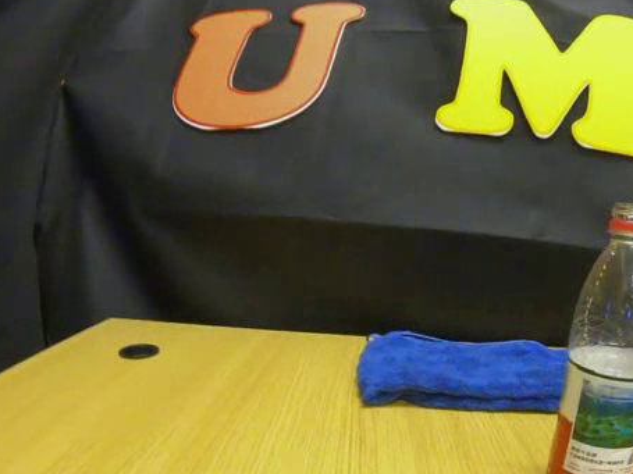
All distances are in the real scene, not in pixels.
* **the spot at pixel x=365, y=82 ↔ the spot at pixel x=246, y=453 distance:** 0.574 m
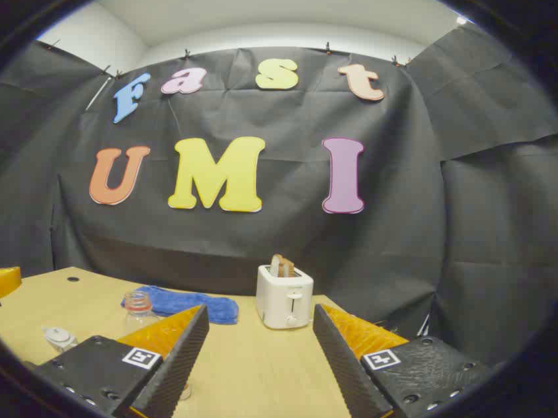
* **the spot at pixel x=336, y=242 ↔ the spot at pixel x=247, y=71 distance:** 1.000 m
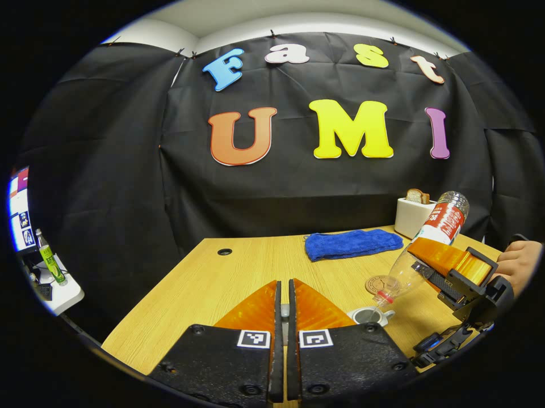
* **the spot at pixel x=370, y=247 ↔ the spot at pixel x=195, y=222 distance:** 0.709 m
